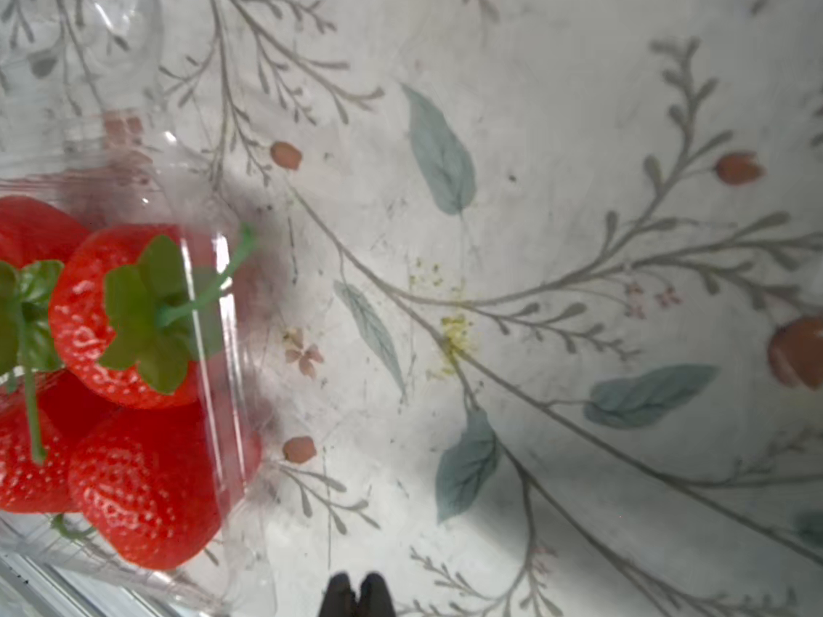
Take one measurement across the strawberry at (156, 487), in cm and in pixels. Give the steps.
Actual size ≈ 3.2 cm
Opposite edges: (72, 501), (214, 478)
Size in pixels = √((214 − 72)² + (501 − 478)²) = 144 px
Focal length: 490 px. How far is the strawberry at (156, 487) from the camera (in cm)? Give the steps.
Distance from the camera = focal length × actual size ÷ size in pixels = 490 × 3.2 ÷ 144 = 10.9 cm
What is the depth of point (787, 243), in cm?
8.3
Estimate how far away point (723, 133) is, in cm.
8.2
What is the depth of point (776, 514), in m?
0.094
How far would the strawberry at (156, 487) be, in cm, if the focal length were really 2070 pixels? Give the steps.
Distance from the camera = focal length × actual size ÷ size in pixels = 2070 × 3.2 ÷ 144 = 46.0 cm
